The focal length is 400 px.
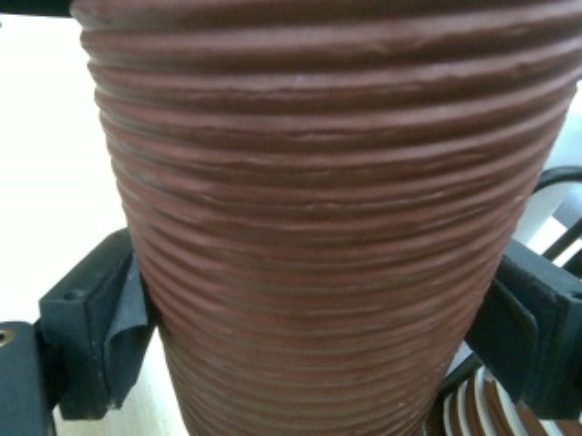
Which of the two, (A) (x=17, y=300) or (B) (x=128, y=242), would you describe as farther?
(A) (x=17, y=300)

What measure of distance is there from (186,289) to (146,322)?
16mm

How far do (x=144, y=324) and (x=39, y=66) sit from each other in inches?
15.76

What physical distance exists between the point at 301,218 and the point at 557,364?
54 millimetres

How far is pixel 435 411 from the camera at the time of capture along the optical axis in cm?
20.0

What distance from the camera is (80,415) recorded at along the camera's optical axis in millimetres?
65

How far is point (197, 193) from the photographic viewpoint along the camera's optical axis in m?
0.048

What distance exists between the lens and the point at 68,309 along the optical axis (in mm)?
59

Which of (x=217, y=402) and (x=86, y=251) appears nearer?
(x=217, y=402)

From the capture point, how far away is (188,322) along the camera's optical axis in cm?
6.4

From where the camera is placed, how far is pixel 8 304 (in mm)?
192

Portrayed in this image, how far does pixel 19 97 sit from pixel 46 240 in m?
0.173

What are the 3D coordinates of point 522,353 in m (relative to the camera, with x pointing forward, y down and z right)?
(0.073, 0.024, 0.042)

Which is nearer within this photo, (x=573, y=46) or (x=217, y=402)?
(x=573, y=46)

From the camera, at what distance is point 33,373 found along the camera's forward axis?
0.166ft

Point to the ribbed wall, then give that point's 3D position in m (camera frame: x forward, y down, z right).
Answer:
[328, 226], at (0.047, 0.001, 0.004)

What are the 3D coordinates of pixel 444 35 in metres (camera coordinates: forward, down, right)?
(0.038, -0.017, 0.014)

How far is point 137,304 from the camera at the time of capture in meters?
0.070
